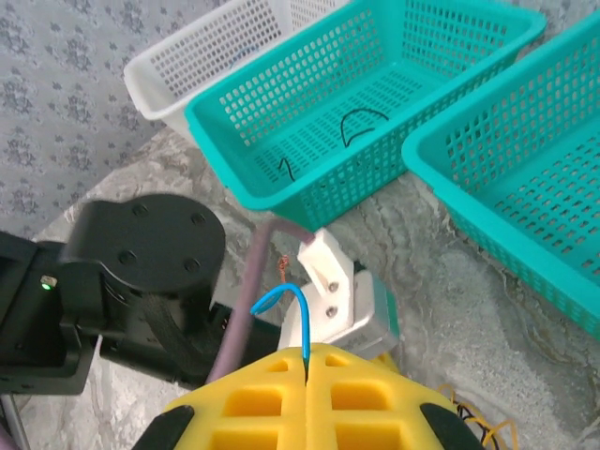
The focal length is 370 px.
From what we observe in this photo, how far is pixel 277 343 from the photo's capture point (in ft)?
0.74

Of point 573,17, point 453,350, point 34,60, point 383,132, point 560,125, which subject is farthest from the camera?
point 34,60

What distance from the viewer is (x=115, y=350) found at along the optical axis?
0.683 feet

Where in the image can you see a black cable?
(343, 120)

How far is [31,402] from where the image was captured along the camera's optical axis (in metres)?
0.40

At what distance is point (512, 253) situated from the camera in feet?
0.73

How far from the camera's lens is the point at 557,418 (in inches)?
9.88

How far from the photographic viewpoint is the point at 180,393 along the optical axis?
352 mm

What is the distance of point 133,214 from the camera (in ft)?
0.56

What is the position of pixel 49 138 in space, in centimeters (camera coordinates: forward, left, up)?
(61.3, 42.7, 14.8)

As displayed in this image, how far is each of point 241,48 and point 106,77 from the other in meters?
0.25

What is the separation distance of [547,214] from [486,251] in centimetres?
6.7

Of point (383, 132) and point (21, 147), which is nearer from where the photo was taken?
point (383, 132)

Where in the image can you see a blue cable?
(282, 291)

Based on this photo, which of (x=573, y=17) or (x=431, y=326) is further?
(x=573, y=17)

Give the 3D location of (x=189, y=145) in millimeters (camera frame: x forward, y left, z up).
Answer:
(617, 188, 135)

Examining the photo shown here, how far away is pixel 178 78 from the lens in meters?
0.69

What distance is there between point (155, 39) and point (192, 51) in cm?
6.9

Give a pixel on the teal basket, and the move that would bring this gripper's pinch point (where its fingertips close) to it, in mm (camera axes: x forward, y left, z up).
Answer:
(309, 182), offset (223, -6, 73)
